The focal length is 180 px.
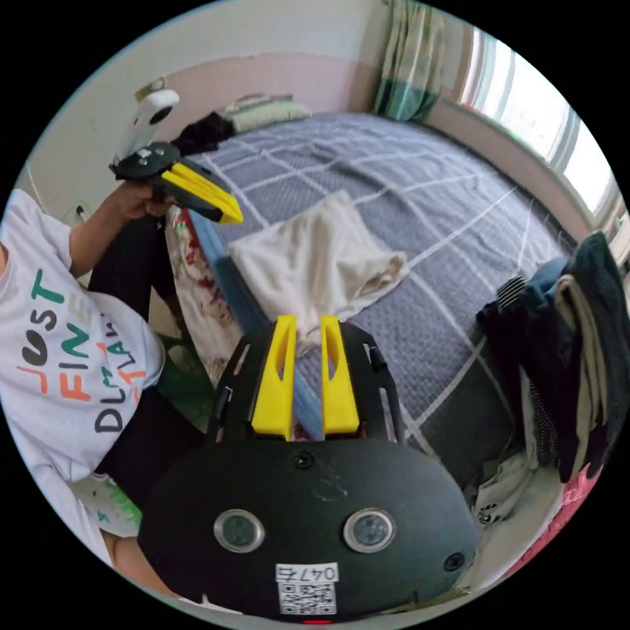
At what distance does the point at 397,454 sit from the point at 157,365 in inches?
17.39

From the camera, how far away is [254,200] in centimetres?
30.2

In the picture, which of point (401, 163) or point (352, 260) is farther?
point (401, 163)

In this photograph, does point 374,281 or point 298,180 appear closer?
point 374,281

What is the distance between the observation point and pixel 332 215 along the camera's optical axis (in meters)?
0.25

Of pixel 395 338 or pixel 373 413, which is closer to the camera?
pixel 373 413

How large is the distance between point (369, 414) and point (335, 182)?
1.415 feet

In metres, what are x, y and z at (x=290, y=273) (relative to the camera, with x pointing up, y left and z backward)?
(0.054, 0.034, -0.223)

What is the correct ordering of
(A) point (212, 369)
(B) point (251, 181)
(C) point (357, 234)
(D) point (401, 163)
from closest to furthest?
1. (A) point (212, 369)
2. (C) point (357, 234)
3. (B) point (251, 181)
4. (D) point (401, 163)

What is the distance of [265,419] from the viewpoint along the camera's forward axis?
0.199ft

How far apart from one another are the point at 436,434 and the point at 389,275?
21.9 cm

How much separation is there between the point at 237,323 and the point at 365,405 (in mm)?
189

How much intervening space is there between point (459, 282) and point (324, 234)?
23.7cm

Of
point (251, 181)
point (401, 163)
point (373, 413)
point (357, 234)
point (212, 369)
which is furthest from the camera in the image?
point (401, 163)

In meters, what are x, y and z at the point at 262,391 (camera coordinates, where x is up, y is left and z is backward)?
(-0.030, 0.023, -0.070)

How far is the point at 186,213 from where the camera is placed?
286 millimetres

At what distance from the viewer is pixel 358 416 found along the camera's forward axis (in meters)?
0.06

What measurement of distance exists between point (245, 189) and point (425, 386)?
471mm

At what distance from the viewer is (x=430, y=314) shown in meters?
0.23

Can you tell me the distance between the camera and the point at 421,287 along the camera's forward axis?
0.798 ft

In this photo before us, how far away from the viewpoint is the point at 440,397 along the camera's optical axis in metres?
0.19

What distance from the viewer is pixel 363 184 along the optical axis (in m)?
0.34

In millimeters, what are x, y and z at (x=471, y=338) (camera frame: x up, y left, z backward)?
(-30, -229, -214)
